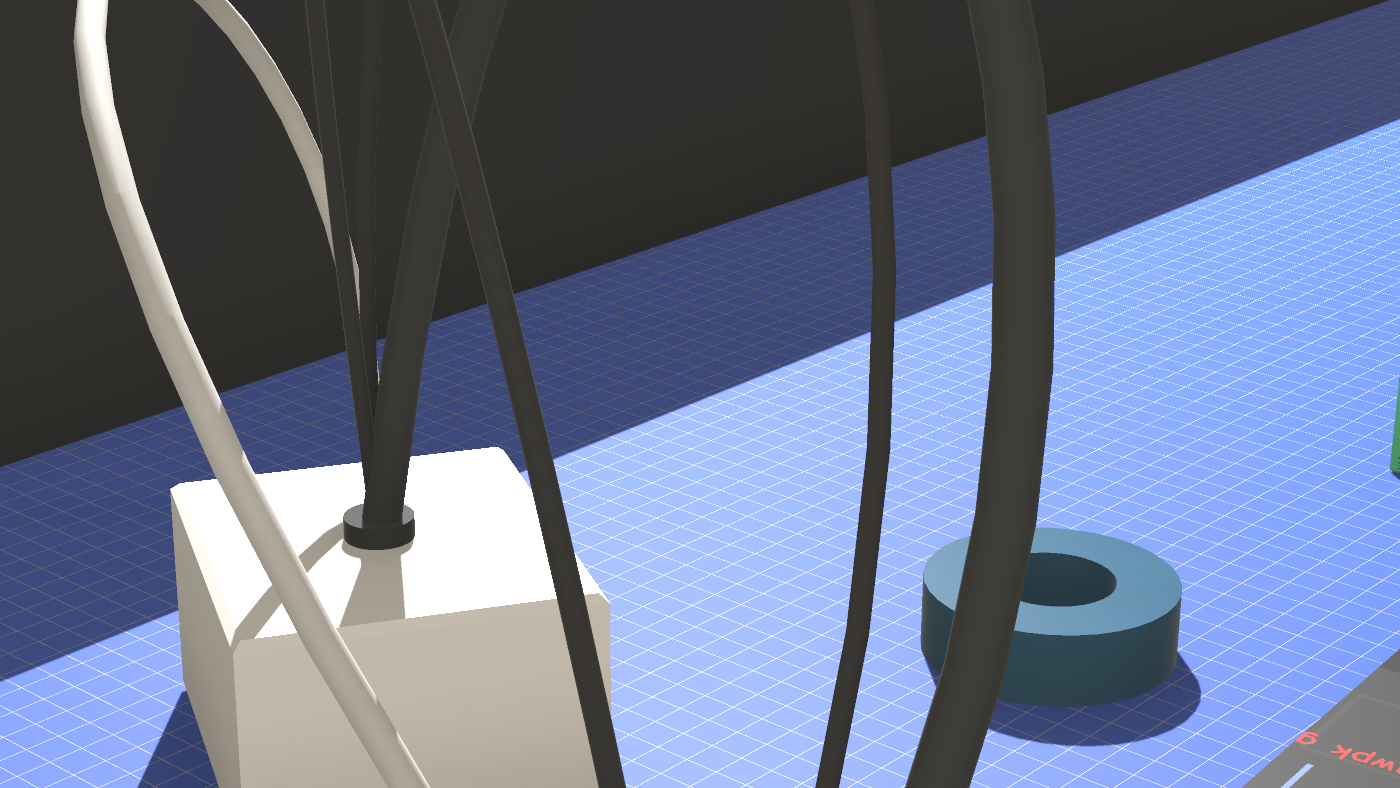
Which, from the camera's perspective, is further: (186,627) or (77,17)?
(186,627)

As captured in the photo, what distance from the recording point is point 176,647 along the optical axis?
679mm

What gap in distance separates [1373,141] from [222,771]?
26.73 inches

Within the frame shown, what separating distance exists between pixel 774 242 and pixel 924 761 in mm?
616

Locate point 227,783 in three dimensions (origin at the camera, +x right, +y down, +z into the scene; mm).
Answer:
(-103, 85, 593)

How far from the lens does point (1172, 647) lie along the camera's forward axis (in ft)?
2.184

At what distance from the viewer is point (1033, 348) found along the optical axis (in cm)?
37.9

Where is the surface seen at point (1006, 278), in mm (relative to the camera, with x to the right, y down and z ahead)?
(43, -16, 380)

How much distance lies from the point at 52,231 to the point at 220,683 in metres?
0.268

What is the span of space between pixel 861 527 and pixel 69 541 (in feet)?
1.292

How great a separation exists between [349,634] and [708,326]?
0.356 meters

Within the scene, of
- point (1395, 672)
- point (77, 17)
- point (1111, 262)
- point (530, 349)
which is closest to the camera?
point (77, 17)

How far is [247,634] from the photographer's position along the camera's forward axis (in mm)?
563

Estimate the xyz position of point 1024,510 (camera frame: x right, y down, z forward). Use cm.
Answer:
(4.5, 1.6, 38.1)

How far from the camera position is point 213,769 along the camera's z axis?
0.616 m

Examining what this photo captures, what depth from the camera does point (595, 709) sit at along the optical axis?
0.359 meters

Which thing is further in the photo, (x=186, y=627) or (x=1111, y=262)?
(x=1111, y=262)

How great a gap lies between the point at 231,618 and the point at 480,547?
0.202ft

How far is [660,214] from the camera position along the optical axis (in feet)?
3.355

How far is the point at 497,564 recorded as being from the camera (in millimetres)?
597

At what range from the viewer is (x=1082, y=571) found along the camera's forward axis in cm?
68.9

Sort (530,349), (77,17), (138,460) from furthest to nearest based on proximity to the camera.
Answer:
(530,349) → (138,460) → (77,17)
